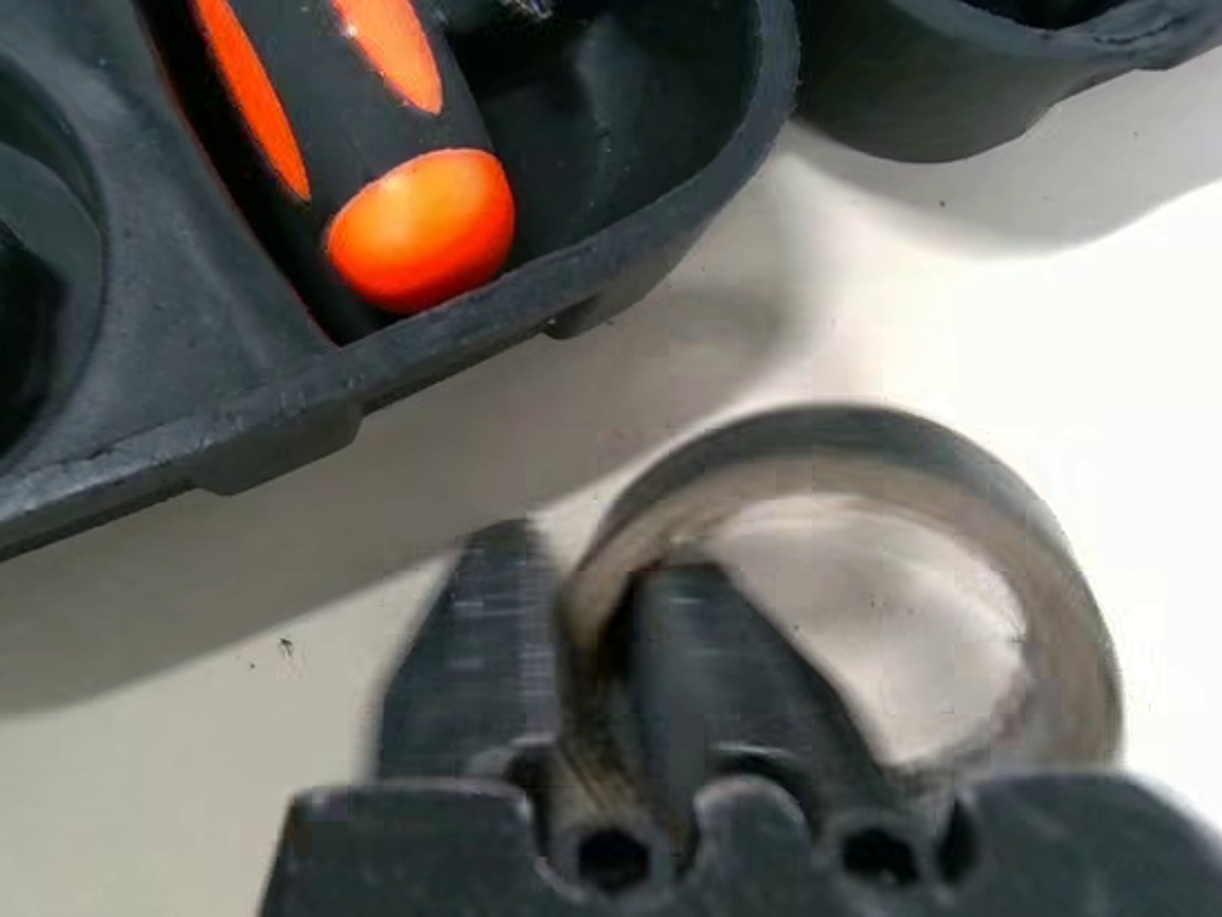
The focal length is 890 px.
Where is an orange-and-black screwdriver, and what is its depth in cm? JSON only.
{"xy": [351, 94], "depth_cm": 9.9}
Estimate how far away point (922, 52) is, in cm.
10.9
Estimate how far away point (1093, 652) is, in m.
0.09
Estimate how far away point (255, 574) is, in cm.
10.7
